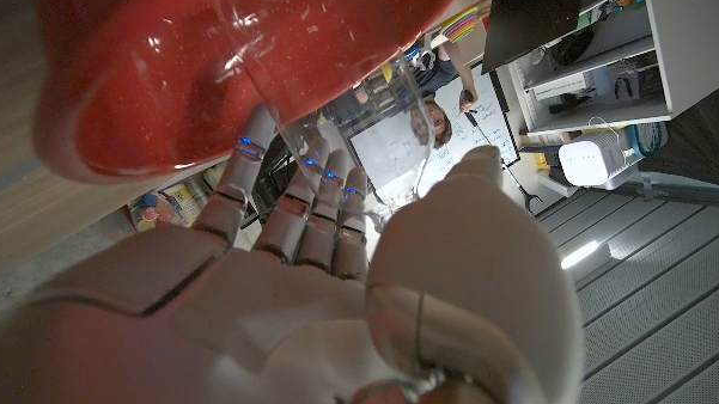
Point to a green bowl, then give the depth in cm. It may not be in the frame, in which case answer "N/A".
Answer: N/A
